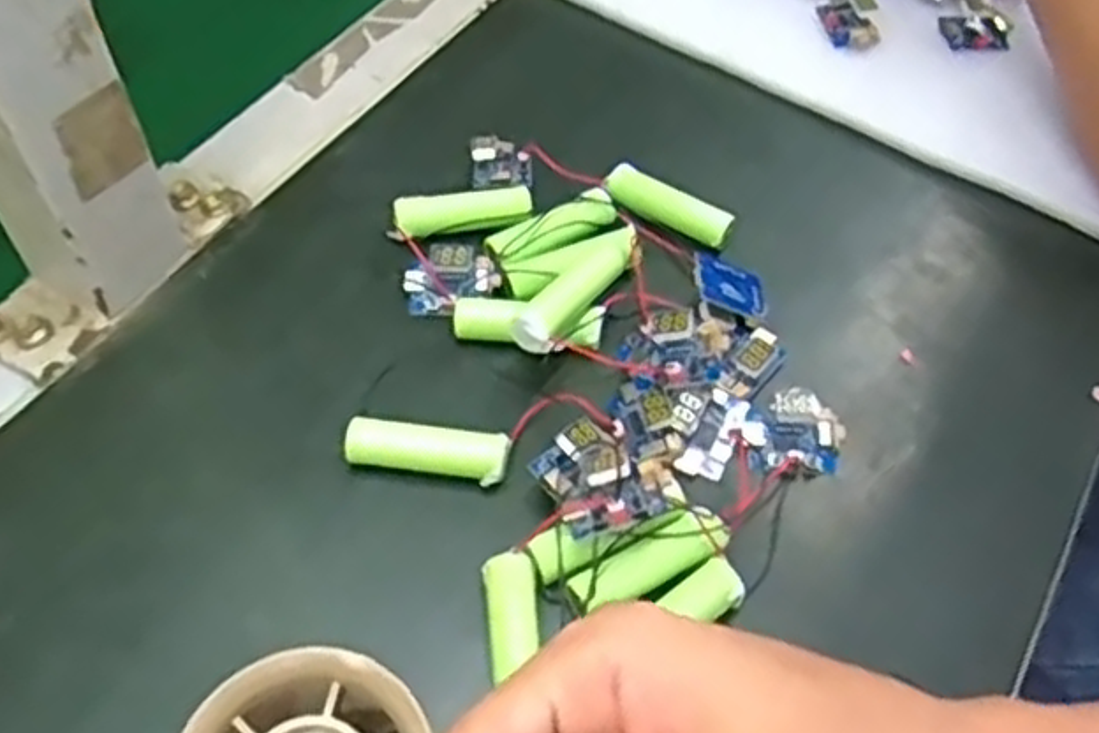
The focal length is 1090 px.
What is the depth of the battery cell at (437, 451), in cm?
34.0
